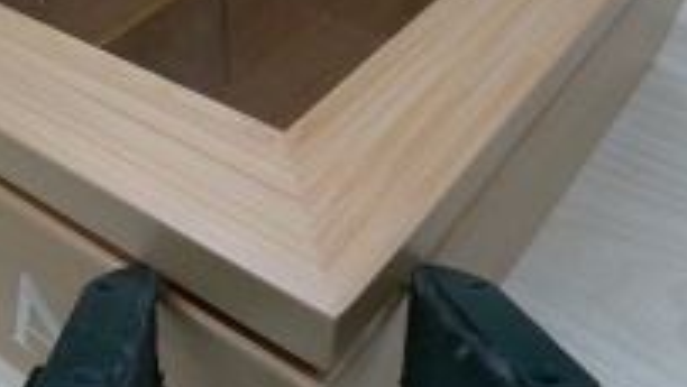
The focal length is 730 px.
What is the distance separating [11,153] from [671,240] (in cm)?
19.1

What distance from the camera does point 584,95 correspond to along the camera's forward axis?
0.178 meters

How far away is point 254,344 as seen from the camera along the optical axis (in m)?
0.087

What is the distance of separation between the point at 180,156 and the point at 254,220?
1.4cm

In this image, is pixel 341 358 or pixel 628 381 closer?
pixel 341 358

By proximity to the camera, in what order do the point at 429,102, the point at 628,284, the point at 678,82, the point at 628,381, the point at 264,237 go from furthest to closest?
1. the point at 678,82
2. the point at 628,284
3. the point at 628,381
4. the point at 429,102
5. the point at 264,237

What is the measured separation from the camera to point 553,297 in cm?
20.6

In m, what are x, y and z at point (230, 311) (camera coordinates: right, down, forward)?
(-0.013, 0.014, 0.085)

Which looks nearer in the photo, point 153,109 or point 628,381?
point 153,109

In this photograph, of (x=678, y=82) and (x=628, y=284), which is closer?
(x=628, y=284)

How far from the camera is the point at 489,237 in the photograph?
15.0cm

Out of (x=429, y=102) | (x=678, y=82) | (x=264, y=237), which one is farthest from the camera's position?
(x=678, y=82)

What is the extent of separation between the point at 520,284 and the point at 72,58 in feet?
0.467

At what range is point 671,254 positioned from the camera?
22.2 cm

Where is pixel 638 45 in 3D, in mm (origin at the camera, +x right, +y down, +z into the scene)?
(78, -39, 220)

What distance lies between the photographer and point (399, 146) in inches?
3.80

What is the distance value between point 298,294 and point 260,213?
0.012 meters

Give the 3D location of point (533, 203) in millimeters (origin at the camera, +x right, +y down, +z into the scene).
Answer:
(45, 3, 188)

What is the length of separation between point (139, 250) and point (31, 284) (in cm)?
4.8

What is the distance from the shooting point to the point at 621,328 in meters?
0.201

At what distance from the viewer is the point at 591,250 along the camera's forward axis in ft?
0.722

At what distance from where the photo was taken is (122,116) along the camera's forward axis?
95mm

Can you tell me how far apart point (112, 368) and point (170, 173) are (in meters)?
0.029
